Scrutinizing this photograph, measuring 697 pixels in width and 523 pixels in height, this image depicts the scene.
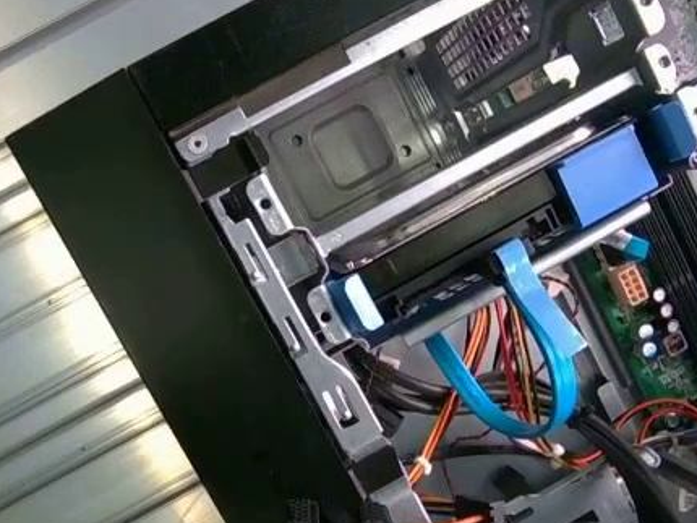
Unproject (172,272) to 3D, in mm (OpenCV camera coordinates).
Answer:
(-45, 3, 160)

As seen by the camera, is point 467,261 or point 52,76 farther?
point 52,76

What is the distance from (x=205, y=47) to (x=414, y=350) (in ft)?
0.691

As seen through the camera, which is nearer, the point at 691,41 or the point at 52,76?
the point at 52,76

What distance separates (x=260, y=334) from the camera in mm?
163

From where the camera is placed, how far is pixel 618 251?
0.325m

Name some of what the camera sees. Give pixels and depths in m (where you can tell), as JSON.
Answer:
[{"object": "blue data cable", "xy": [538, 324]}, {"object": "disk", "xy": [457, 229], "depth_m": 0.192}]

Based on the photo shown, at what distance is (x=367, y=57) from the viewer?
6.76 inches

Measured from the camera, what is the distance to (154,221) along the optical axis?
159mm

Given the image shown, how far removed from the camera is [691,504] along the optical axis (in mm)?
298

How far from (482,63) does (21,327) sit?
0.854 feet

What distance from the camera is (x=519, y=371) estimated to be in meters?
0.286

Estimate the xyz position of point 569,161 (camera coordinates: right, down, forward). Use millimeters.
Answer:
(63, -29, 191)

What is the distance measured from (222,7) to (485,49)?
0.138m

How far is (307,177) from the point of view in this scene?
33.3cm

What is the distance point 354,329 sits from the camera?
182mm

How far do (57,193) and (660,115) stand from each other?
0.168m

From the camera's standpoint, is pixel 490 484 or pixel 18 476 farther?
pixel 490 484
